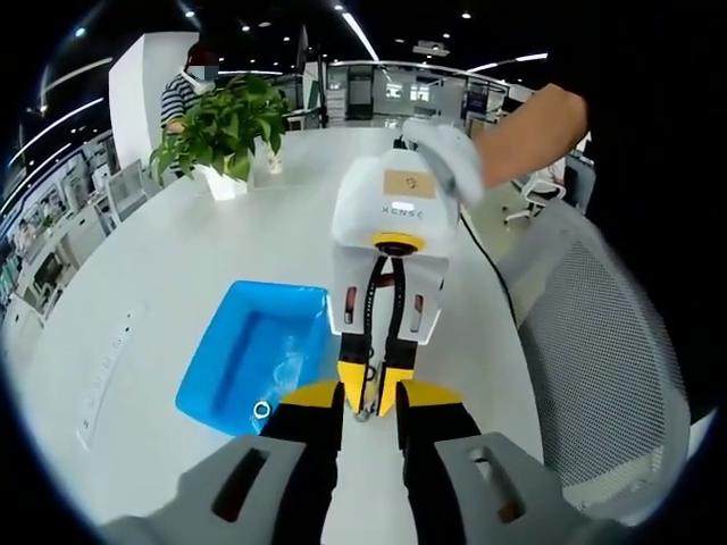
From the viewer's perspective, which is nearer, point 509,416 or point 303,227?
point 509,416

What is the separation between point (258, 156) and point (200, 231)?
66.9 cm

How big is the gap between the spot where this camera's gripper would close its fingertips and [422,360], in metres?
0.146

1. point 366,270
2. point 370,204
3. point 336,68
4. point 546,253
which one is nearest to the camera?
point 370,204

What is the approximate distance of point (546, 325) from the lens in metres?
0.247

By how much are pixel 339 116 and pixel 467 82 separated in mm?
3279

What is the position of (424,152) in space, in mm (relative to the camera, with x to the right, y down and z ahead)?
(31, -65, 115)

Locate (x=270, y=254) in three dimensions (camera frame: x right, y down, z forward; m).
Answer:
(-0.162, -0.030, 0.379)

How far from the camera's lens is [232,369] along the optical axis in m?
0.221

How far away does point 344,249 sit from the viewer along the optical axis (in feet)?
0.552

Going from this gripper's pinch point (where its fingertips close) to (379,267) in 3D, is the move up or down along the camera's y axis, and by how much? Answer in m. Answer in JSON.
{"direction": "up", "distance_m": 0.062}

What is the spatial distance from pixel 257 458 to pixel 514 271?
39.4 centimetres

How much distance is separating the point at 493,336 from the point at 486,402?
9.0cm

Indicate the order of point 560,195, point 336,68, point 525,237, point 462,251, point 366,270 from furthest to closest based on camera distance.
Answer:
point 336,68, point 560,195, point 462,251, point 525,237, point 366,270

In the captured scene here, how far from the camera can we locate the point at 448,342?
26.1cm

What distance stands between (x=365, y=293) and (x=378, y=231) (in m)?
0.068

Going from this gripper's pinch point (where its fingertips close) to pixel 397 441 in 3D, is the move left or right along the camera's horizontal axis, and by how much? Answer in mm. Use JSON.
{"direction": "right", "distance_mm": 24}

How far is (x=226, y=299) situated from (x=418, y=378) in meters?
0.227

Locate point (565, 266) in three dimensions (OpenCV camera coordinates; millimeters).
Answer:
(255, -8, 232)

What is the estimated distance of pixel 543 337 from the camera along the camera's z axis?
24.7 cm

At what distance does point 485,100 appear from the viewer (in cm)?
400.8

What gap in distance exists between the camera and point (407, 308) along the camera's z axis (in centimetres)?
16.8

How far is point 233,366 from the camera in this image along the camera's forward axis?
0.224m

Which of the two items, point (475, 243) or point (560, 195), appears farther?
point (560, 195)

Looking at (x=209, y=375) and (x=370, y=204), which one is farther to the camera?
(x=209, y=375)

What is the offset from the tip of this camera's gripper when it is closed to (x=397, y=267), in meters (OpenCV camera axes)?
(0.018, -0.062, 0.059)

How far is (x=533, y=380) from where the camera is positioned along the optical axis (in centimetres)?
23.8
